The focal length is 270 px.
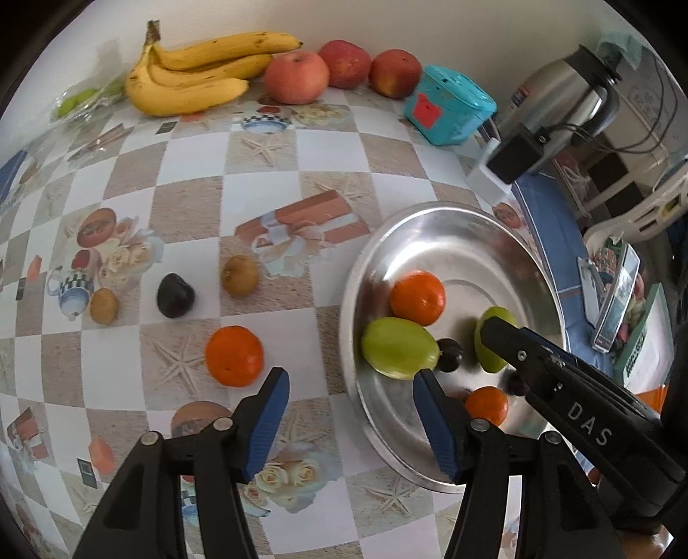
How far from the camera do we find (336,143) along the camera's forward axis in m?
0.23

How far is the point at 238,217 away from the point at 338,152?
0.12m

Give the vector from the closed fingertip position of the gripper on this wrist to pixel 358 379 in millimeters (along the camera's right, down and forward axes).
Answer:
(6, 9, 16)

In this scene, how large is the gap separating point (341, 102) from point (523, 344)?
31.5cm

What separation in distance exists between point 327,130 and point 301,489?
0.31 metres

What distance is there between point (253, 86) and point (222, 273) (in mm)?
266

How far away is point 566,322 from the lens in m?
0.26

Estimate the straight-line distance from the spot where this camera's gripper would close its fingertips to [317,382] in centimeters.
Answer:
4.7

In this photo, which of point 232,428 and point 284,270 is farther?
point 284,270

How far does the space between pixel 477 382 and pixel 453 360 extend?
5.1 cm

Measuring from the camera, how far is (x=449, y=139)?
256mm

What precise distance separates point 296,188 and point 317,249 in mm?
59

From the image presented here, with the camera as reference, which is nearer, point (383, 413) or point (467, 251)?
point (383, 413)

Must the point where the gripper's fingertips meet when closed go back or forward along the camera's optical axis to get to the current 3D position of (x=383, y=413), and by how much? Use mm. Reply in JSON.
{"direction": "forward", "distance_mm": 33}

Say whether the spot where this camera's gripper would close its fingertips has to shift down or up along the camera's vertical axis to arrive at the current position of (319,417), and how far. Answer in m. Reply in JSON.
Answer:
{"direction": "down", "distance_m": 0.041}

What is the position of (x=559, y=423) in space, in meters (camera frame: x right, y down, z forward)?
(0.073, 0.042, 0.063)

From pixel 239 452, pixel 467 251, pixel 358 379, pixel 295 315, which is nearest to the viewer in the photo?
pixel 239 452

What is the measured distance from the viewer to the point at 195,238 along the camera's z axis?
0.17 m

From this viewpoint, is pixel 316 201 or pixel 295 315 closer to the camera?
pixel 295 315

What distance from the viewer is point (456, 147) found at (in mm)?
283

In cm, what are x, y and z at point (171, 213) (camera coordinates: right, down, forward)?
(-14.3, -7.2, 17.0)

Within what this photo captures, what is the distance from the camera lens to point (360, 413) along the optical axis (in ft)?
0.46

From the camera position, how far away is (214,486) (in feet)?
0.16

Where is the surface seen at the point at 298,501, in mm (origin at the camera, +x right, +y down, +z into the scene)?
(-34, 136, 141)

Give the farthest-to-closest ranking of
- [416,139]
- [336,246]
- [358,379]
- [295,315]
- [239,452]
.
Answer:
1. [416,139]
2. [336,246]
3. [295,315]
4. [358,379]
5. [239,452]

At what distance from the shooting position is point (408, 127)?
0.27m

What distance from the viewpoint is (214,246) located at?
0.570 ft
